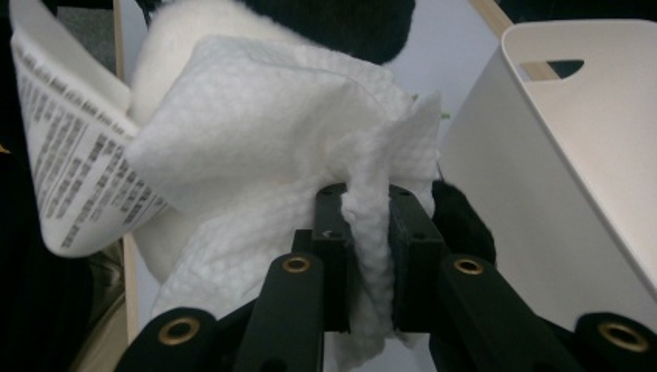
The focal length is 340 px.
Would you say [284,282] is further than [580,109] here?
No

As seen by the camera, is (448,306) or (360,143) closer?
(448,306)

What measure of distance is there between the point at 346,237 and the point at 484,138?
0.779ft

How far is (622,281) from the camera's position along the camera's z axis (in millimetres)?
177

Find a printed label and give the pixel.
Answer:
(62, 155)

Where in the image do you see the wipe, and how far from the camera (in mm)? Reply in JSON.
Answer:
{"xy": [256, 140], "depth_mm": 92}

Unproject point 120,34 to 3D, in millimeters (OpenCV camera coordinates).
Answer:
(-258, -187, 413)

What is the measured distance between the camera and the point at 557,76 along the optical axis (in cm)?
47.3

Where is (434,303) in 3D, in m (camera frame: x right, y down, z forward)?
(0.024, 0.026, 0.074)

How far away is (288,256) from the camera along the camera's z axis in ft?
0.239

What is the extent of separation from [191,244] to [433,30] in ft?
1.610

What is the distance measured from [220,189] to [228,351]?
0.054 metres

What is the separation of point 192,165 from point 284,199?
0.030 metres

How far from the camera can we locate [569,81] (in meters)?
0.333

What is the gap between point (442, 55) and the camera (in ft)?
1.512

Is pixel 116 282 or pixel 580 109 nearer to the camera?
pixel 580 109

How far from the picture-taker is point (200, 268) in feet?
0.314

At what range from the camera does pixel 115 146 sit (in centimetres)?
12.2

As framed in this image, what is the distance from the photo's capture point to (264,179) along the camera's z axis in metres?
0.107
